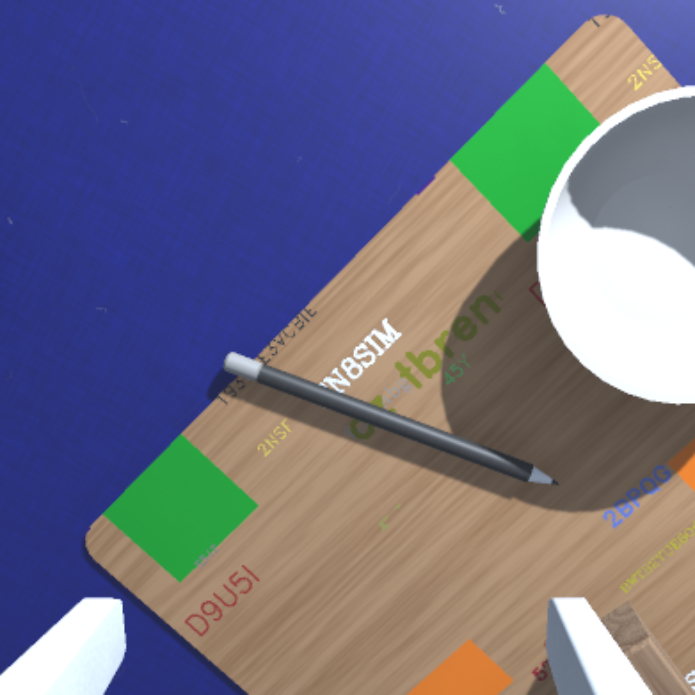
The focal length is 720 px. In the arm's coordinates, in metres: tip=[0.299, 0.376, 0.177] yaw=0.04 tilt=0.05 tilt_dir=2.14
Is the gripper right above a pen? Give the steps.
Pen: pixel (383, 418)
Going straight down, the gripper lands at: (383, 399)
Error right in the picture ≈ 0.000 m
Error up in the picture ≈ -0.006 m
Picture right, in the arm's axes = (cos(yaw), sin(yaw)) = (cos(0.04), sin(0.04)) = (0.999, 0.040)
Picture up, in the arm's axes = (-sin(yaw), cos(yaw)) = (-0.040, 0.999)
Move = error right * picture right + error up * picture up = 0.000 * (0.999, 0.040) + (-0.006) * (-0.040, 0.999) = (0.000, -0.006) m
New position = tip + move = (0.299, 0.376) + (0.000, -0.006) = (0.299, 0.370) m
Length of the move = sqrt(0.000^2 + (-0.006)^2) = 0.006 m
Lined up (within 0.02 m)? 0.006 < 0.02, so yes
